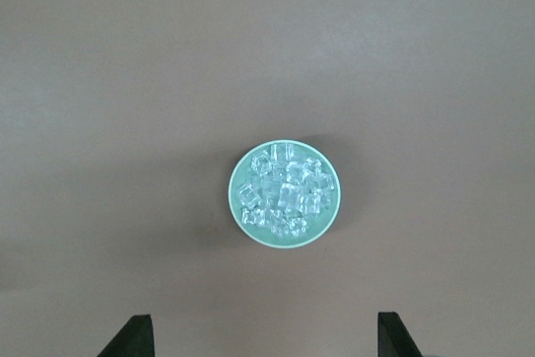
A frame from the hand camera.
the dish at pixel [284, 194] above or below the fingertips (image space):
Above.
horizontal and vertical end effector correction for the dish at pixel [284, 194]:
Right 0.2 inches, then up 0.3 inches.
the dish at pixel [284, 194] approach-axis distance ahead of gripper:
12.1 inches.
